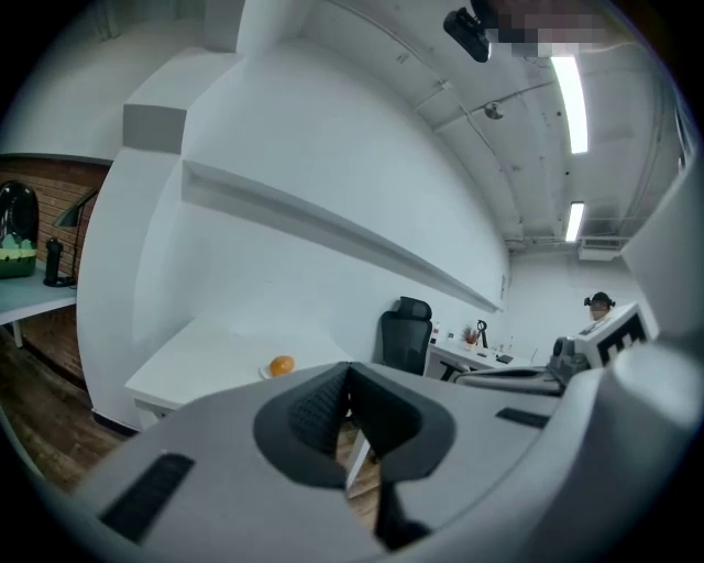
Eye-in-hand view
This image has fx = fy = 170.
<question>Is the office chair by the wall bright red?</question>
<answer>No, the office chair is black.</answer>
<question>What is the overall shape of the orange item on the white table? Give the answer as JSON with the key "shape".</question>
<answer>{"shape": "round"}</answer>
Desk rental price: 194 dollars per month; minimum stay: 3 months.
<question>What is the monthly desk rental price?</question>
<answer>194 dollars per month</answer>
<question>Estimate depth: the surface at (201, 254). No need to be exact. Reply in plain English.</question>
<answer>Roughly 63 cm.</answer>
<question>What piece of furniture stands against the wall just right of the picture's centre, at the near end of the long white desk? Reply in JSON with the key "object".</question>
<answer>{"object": "office chair"}</answer>
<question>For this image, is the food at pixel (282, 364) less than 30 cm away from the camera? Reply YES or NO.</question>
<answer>NO</answer>
